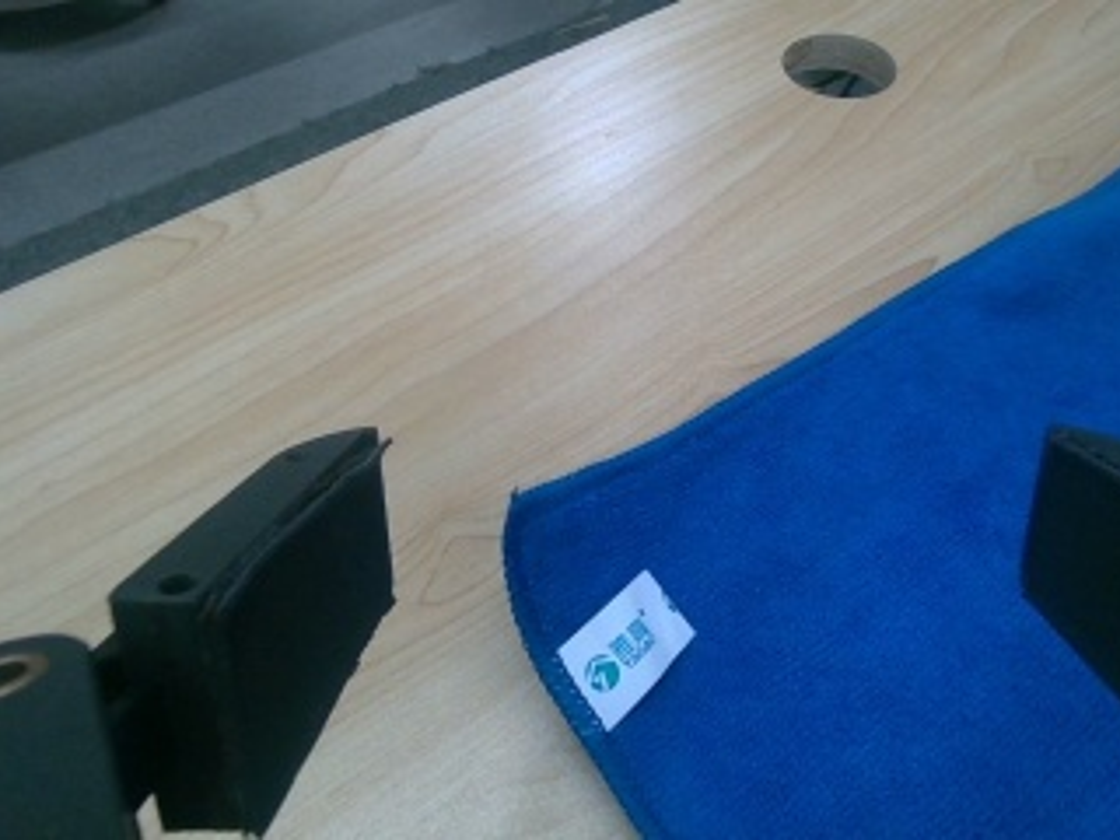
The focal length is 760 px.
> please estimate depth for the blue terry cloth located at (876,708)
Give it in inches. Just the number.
7.0
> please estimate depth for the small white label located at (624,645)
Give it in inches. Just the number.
6.9
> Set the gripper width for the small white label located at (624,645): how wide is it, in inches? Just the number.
0.8
